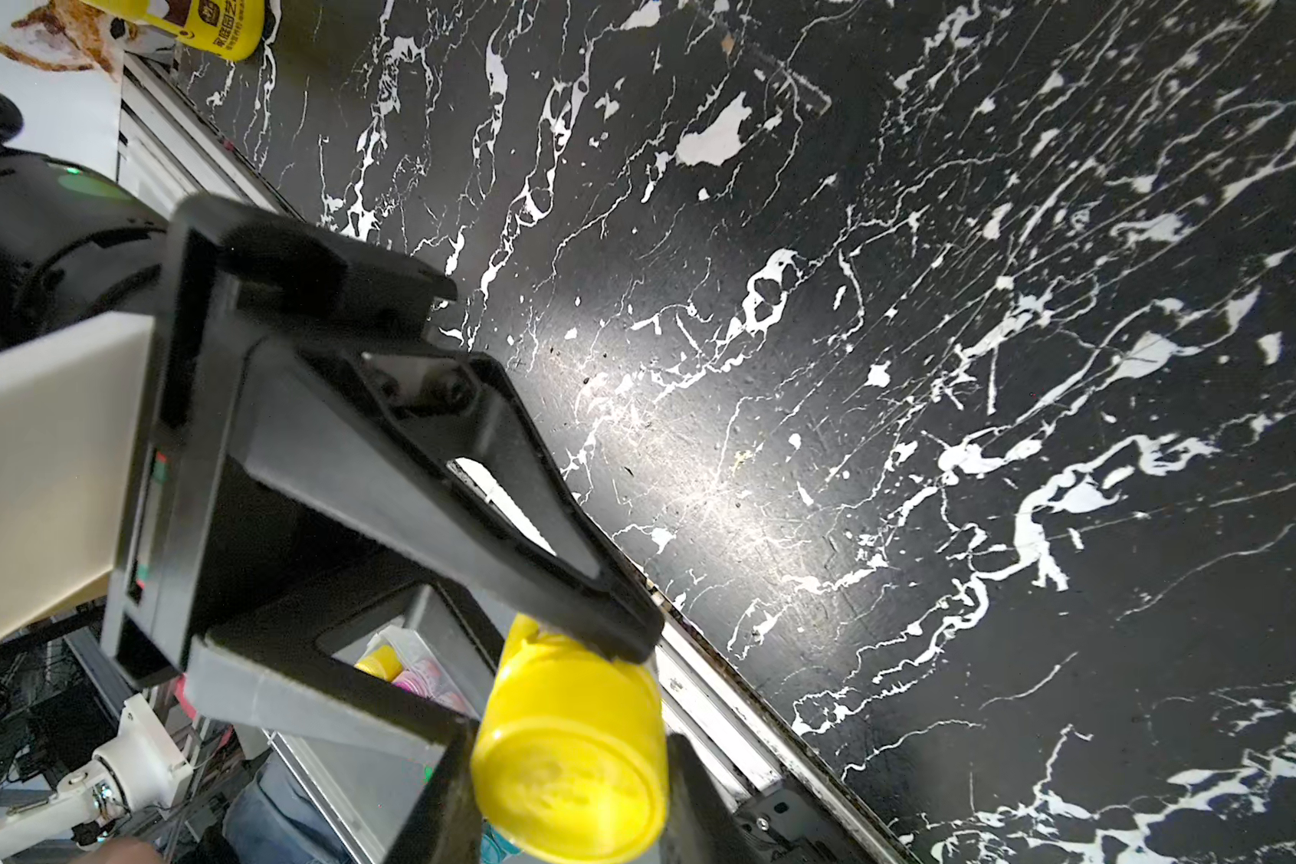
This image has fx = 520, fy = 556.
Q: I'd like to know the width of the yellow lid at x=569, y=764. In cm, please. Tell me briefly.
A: Roughly 3 cm.
